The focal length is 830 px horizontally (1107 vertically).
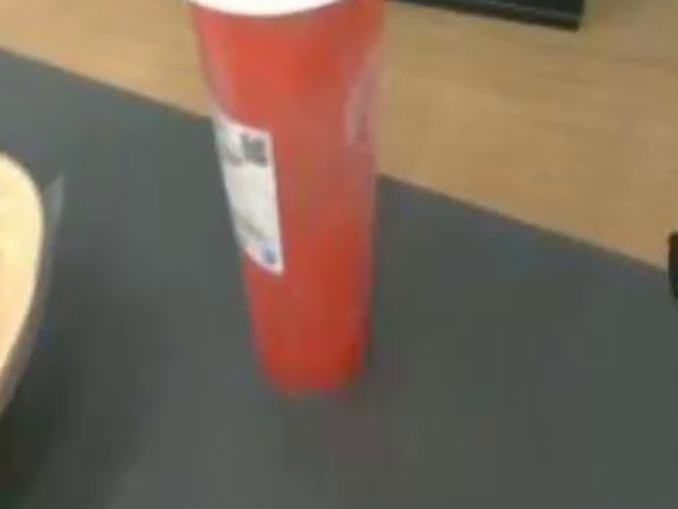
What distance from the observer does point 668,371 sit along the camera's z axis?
40.9cm

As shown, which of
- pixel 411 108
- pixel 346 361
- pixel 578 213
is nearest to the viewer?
pixel 346 361

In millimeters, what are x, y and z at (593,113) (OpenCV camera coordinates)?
(156, -66, 528)

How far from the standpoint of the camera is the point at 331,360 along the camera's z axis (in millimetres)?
396

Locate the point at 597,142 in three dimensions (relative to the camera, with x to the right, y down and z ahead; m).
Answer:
(0.153, -0.051, 0.512)

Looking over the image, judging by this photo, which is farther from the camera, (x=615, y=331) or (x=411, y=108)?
(x=411, y=108)

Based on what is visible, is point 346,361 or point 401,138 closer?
point 346,361

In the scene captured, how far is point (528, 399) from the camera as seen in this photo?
1.319 feet

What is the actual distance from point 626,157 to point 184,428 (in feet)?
0.935

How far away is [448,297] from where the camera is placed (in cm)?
44.1

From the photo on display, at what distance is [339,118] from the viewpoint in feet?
1.042

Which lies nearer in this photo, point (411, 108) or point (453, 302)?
point (453, 302)

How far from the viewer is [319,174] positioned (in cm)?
32.8

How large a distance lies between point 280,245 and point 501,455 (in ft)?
0.415

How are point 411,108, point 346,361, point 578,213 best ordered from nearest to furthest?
point 346,361, point 578,213, point 411,108

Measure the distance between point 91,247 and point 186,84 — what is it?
0.135m

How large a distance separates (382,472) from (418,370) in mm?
50

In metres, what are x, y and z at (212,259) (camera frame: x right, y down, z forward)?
(-0.073, 0.002, 0.465)

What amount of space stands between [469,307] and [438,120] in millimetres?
127

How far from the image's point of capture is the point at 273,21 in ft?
0.925

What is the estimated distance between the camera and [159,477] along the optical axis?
0.381m

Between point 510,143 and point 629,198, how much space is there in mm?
73

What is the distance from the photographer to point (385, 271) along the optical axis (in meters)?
0.454
